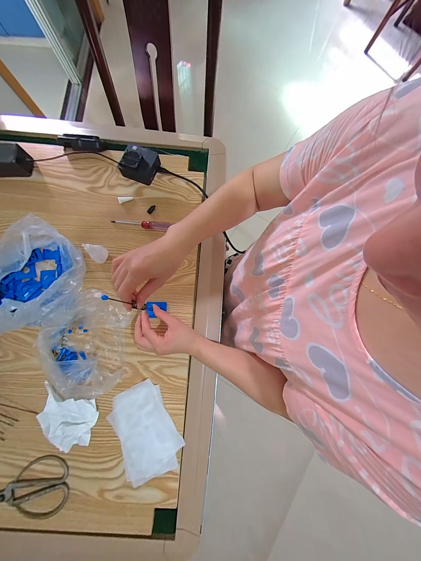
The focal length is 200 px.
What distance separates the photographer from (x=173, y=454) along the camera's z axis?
38.5cm

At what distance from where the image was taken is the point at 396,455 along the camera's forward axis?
0.17 metres

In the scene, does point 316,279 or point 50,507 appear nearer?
point 316,279

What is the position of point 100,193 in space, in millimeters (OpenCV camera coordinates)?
(-271, -214, 491)

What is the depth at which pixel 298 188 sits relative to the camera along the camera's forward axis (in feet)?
0.94

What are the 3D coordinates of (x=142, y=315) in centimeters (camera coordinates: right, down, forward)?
(-12.6, 6.6, 37.3)

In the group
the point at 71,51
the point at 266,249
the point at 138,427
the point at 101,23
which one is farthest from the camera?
the point at 101,23

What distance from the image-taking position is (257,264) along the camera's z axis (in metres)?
0.36

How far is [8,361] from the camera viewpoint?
416 mm

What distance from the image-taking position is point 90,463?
384 millimetres

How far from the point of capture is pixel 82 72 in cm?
140.5

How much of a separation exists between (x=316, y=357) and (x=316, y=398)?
2.47 inches

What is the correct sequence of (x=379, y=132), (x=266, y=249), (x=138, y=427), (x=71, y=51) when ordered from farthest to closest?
(x=71, y=51) → (x=138, y=427) → (x=266, y=249) → (x=379, y=132)

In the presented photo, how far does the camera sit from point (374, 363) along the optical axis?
7.54 inches

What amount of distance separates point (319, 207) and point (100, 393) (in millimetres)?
478

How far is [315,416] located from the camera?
26.3cm

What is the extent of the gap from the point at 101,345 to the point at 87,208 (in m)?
0.32

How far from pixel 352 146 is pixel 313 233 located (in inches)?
3.73

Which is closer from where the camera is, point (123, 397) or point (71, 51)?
point (123, 397)

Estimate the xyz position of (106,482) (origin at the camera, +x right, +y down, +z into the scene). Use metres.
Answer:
(-0.198, 0.384, 0.380)

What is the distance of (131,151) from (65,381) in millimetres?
490

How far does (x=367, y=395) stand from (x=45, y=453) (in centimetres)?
55.5

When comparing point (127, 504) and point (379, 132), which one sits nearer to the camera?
point (379, 132)
